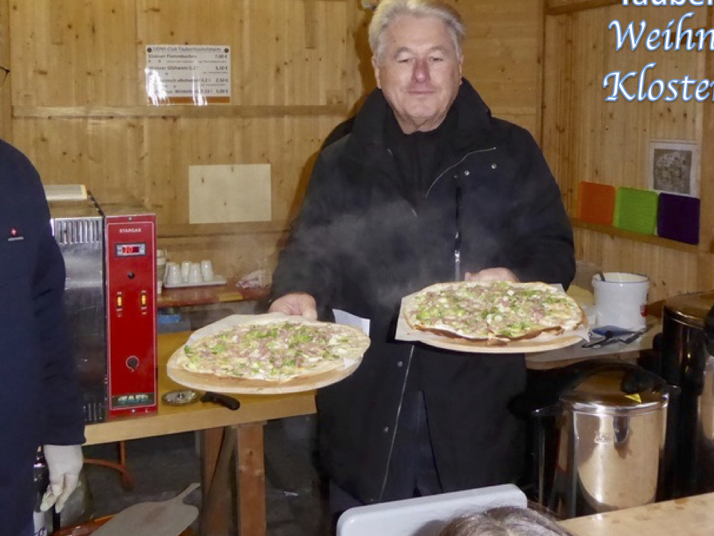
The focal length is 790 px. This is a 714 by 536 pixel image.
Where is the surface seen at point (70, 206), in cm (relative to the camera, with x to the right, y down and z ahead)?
(-92, -20, 253)

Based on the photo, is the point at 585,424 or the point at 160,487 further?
the point at 160,487

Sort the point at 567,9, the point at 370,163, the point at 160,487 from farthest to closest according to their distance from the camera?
the point at 567,9 → the point at 160,487 → the point at 370,163

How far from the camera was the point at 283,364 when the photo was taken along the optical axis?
7.23 ft

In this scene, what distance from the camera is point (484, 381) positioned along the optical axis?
2.22 metres

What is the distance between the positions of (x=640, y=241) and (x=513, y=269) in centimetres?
323

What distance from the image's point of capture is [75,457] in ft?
7.74

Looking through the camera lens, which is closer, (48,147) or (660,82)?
(660,82)

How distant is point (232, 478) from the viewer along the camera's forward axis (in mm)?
3563

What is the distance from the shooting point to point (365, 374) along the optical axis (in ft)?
7.44

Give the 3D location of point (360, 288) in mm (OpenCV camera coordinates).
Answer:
(9, 58, 2351)

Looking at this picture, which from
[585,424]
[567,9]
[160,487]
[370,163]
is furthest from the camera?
[567,9]

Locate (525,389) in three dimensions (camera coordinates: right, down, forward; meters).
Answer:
(0.48, 0.34, 2.28)

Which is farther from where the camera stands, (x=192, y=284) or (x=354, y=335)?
(x=192, y=284)

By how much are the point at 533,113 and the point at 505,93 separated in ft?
0.86

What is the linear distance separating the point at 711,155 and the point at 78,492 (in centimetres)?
384

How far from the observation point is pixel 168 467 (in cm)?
497

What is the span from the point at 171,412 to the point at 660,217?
359 centimetres

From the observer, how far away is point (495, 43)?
19.7ft

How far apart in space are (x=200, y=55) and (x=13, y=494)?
4857 mm

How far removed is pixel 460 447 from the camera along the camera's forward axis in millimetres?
2195

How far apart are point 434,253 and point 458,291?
5.3 inches

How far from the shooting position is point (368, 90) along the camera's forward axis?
6595 mm
